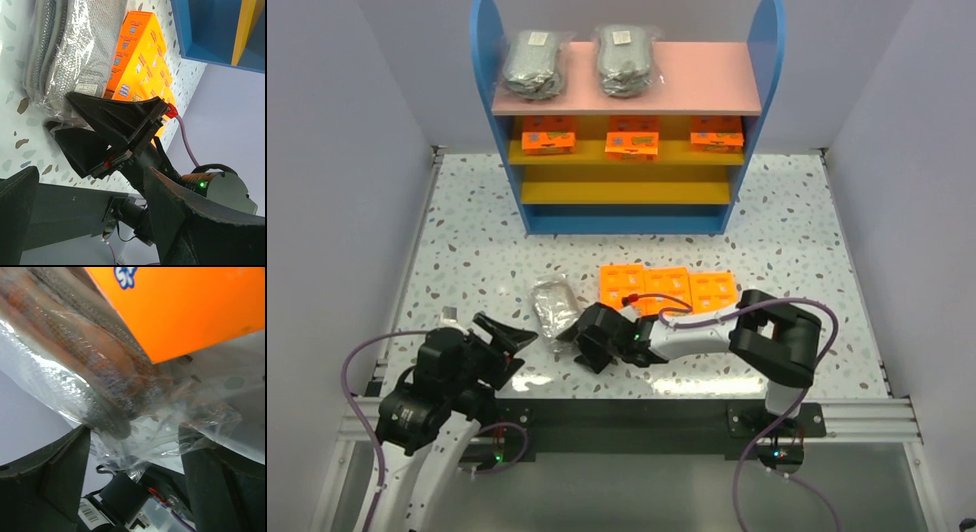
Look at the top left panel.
The side offset from the fingertips to the orange packets at x=142, y=55 works out to 73 mm right.
Looking down the gripper's axis, the fingertips are behind the bag at x=70, y=50 by 112 mm.
Relative to the jaws, the side-to-side position of the bag at x=70, y=50 is 20 mm left.
Along where the gripper points, the separation between its tips and the orange packets at x=142, y=55 is 233 mm.
